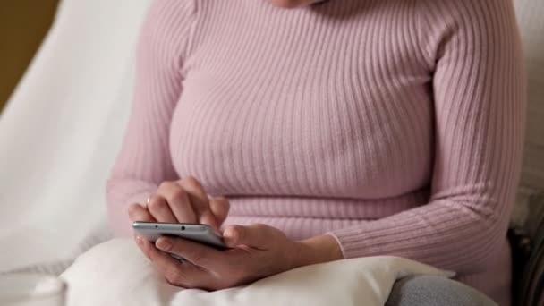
Seen from the camera, the smartphone lies at a depth of 925 mm.
